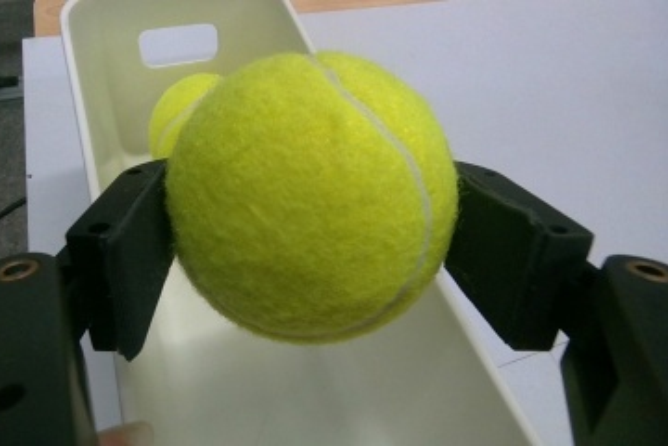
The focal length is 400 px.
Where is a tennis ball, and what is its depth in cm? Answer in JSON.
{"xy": [310, 181], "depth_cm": 6.1}
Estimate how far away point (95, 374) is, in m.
0.191
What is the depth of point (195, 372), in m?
0.188
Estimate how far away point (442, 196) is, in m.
0.070
